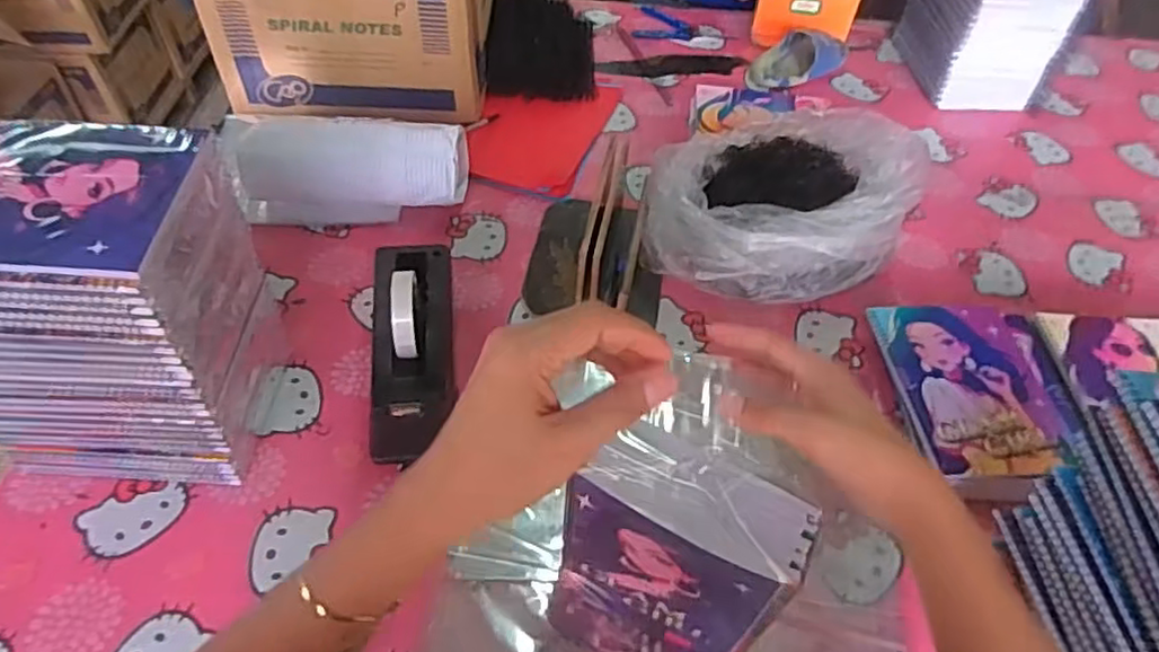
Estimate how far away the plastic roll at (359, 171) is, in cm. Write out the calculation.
Edges: (233, 168), (468, 168)
Real span ≈ 27.7 cm
Apparent span = 468 − 233 = 235 px
Focal length ≈ 740 px
Depth = focal length × real span / apparent span = 740 × 27.7 / 235 = 87.2 cm
